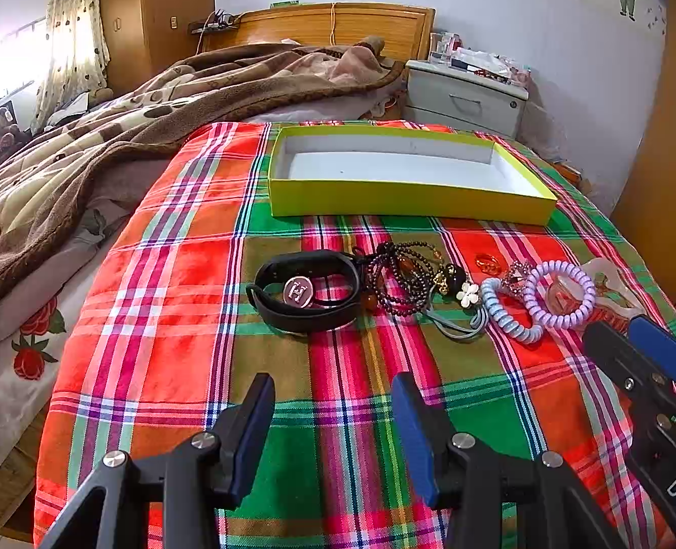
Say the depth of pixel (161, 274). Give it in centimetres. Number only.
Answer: 19.6
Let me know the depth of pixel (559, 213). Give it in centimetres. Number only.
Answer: 29.4
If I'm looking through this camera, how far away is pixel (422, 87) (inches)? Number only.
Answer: 33.8
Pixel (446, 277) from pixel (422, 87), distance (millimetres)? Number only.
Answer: 925
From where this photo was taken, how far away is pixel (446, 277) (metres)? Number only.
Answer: 0.194
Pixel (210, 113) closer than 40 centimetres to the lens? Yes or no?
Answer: no
